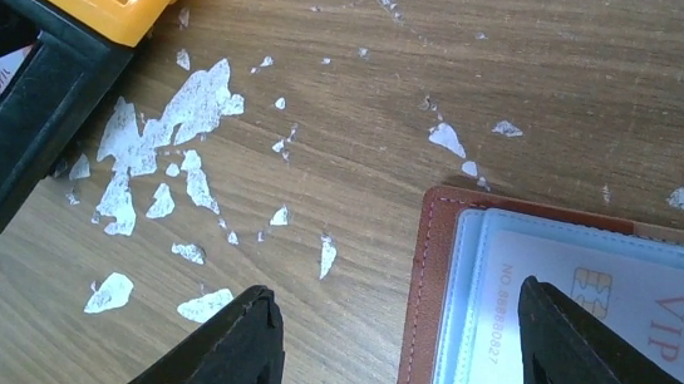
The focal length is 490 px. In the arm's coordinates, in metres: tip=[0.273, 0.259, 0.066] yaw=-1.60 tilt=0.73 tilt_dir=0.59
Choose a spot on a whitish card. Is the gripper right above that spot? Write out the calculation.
Whitish card: pixel (610, 299)
Going straight down, the gripper lands at: (475, 279)
Error right in the picture ~ 0.034 m
Error up in the picture ~ -0.003 m
Picture right, in the arm's axes = (cos(yaw), sin(yaw)) = (cos(-1.60), sin(-1.60)) = (-0.029, -1.000)
Picture up, in the arm's axes = (-sin(yaw), cos(yaw)) = (1.000, -0.029)
Move = error right * picture right + error up * picture up = 0.034 * (-0.029, -1.000) + (-0.003) * (1.000, -0.029) = (-0.004, -0.034) m
Target = tip + move = (0.273, 0.259) + (-0.004, -0.034) = (0.269, 0.225) m
Length of the move = sqrt((-0.004)**2 + (-0.034)**2) = 0.034 m
Lined up (within 0.02 m)? 0.034 >= 0.02, so no
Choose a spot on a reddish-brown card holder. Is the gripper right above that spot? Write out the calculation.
Reddish-brown card holder: pixel (417, 344)
Going straight down, the gripper lands at: (475, 279)
Error right in the picture ~ -0.020 m
Error up in the picture ~ -0.021 m
Picture right, in the arm's axes = (cos(yaw), sin(yaw)) = (cos(-1.60), sin(-1.60)) = (-0.029, -1.000)
Picture up, in the arm's axes = (-sin(yaw), cos(yaw)) = (1.000, -0.029)
Move = error right * picture right + error up * picture up = -0.020 * (-0.029, -1.000) + (-0.021) * (1.000, -0.029) = (-0.020, 0.021) m
Target = tip + move = (0.273, 0.259) + (-0.020, 0.021) = (0.253, 0.280) m
Length of the move = sqrt((-0.020)**2 + 0.021**2) = 0.029 m
Lined up (within 0.02 m)? 0.029 >= 0.02, so no
